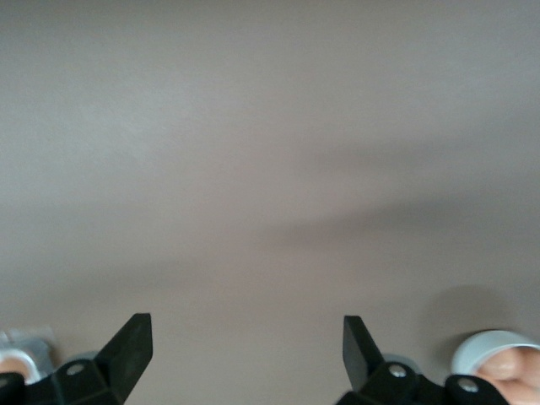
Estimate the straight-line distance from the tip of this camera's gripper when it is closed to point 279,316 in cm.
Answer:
27.1

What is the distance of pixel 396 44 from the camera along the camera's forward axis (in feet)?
1.14

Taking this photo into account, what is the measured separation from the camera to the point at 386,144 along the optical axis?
37.0 cm

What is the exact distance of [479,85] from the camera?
0.35 m

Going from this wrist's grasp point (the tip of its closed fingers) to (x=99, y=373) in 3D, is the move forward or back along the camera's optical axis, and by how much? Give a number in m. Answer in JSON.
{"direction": "back", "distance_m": 0.055}

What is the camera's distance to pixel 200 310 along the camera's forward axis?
0.42 m

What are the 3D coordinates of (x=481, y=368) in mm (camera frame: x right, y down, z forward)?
(254, 200, 393)

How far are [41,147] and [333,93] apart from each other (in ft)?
1.13

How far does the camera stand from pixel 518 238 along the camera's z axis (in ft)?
1.28

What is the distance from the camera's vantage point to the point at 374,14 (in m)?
0.34

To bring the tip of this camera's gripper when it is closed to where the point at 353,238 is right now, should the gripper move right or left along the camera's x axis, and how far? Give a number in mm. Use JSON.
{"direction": "right", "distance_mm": 109}

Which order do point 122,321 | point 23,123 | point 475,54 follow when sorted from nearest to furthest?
point 475,54, point 23,123, point 122,321

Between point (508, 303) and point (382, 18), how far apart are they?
37.4 centimetres

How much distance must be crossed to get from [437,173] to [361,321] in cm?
29.7

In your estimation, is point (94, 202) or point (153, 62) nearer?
point (153, 62)

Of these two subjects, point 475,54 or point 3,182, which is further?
point 3,182

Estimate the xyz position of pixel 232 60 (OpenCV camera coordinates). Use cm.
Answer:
(-4.3, -15.7, 35.6)

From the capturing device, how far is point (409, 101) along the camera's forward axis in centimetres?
36.0

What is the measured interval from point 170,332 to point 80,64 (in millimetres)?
341

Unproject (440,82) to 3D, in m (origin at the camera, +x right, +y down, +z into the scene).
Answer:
(0.185, -0.133, 0.354)

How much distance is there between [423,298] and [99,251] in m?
0.41

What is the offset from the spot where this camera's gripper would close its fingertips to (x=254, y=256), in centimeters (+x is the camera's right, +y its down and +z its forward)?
(-1.1, 0.5, 23.9)

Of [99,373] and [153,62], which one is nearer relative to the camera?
[99,373]

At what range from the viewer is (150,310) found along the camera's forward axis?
423 millimetres

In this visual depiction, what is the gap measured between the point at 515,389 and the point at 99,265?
515 millimetres

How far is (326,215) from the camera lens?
15.34 inches

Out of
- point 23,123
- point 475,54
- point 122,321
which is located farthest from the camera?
point 122,321
